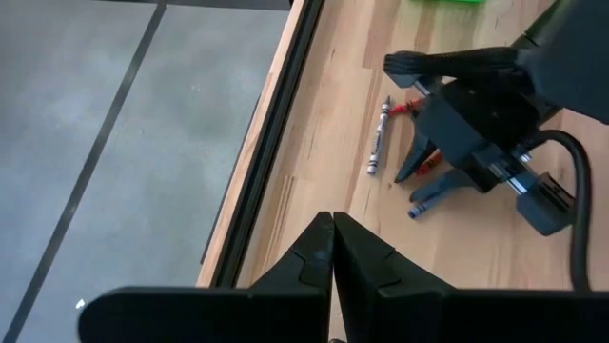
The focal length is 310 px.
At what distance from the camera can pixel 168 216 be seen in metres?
1.36

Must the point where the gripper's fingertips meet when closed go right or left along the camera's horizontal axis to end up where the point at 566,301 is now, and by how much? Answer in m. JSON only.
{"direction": "right", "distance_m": 0.020}

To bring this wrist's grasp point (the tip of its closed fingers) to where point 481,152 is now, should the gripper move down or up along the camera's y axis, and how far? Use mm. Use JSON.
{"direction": "up", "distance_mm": 33}

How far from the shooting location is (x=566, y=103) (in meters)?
0.15

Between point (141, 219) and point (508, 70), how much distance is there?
4.948ft

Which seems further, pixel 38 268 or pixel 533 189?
pixel 38 268

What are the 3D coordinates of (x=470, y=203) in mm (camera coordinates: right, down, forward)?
(157, 28, 293)

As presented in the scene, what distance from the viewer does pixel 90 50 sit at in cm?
181.8

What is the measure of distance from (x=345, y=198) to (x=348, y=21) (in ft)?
0.74

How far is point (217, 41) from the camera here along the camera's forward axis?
159.0 centimetres

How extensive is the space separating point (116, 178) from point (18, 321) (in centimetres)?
75.4

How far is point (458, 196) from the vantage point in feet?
0.97

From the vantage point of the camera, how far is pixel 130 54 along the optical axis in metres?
1.72

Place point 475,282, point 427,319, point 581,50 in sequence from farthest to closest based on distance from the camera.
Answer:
point 475,282 → point 581,50 → point 427,319

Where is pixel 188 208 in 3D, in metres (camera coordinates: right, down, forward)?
(-0.517, 0.149, 1.352)

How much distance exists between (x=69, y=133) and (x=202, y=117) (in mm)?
812

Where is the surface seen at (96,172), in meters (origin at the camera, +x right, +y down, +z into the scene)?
(-1.056, -0.006, 1.535)

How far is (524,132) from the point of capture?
19.4 cm

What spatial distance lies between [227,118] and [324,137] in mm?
1176

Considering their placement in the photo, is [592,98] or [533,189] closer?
[592,98]

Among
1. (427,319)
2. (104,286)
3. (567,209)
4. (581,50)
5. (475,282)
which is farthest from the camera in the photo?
(104,286)

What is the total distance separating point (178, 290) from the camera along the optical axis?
0.04 m

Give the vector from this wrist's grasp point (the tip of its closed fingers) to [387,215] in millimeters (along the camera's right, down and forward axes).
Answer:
(71, 22, 198)

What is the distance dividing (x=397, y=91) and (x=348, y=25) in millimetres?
114

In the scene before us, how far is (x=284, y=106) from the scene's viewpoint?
1.191 feet

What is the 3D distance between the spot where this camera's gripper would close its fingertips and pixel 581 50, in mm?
139

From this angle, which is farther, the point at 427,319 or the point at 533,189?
the point at 533,189
